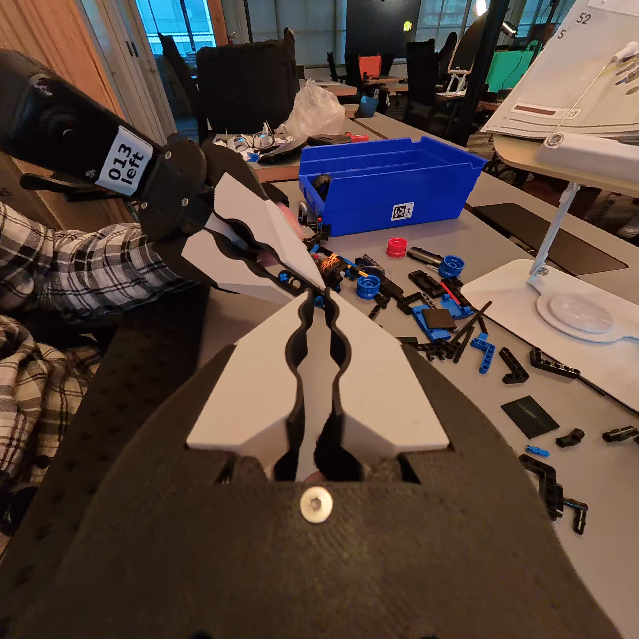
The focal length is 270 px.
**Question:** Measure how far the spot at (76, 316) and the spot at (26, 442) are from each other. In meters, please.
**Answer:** 0.197 m.

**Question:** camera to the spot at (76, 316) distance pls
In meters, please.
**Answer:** 0.349 m.

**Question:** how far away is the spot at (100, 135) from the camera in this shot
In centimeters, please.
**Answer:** 15.4 cm.

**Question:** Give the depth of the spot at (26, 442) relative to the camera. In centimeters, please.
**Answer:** 20.6 cm.

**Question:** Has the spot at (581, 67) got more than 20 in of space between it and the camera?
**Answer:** Nope.

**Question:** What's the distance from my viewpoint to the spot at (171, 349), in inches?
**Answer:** 11.2 in.

